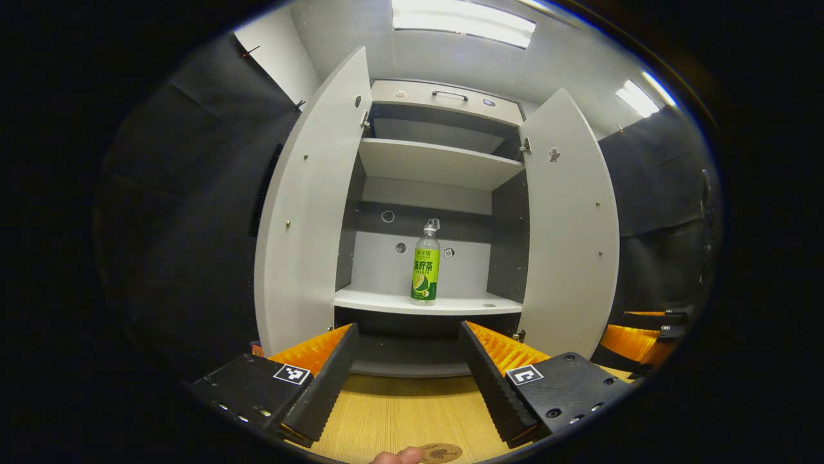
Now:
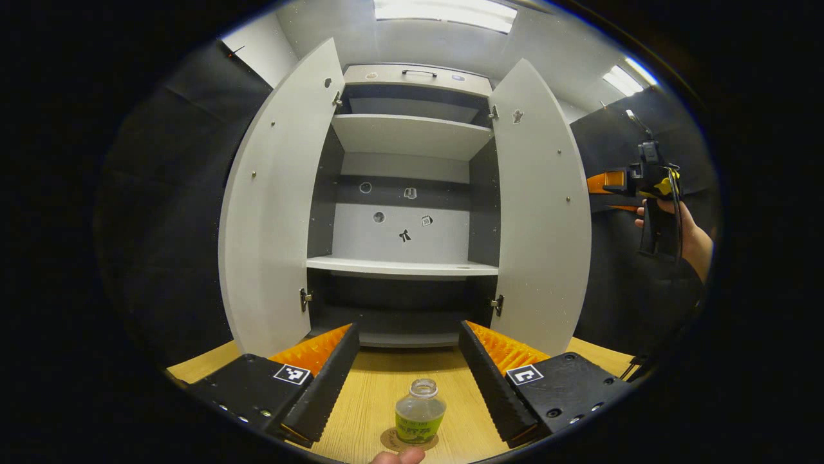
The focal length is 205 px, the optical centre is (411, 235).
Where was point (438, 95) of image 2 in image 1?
[467, 121]
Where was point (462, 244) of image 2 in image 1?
[482, 277]
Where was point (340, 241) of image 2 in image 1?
[359, 272]
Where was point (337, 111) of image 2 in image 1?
[364, 133]
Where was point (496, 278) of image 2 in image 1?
[518, 315]
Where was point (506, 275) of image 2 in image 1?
[529, 312]
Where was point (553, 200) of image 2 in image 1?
[586, 249]
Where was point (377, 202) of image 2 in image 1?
[399, 232]
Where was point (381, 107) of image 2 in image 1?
[406, 130]
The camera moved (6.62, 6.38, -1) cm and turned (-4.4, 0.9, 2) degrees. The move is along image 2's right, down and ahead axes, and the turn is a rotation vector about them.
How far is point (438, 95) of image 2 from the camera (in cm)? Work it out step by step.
Match in image 1: (467, 121)
Lens distortion: too large to triangulate
Depth by eye ~ 50.9 cm
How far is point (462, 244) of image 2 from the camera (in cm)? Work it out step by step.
Match in image 1: (482, 277)
Lens distortion: too large to triangulate
Depth by eye ~ 72.2 cm
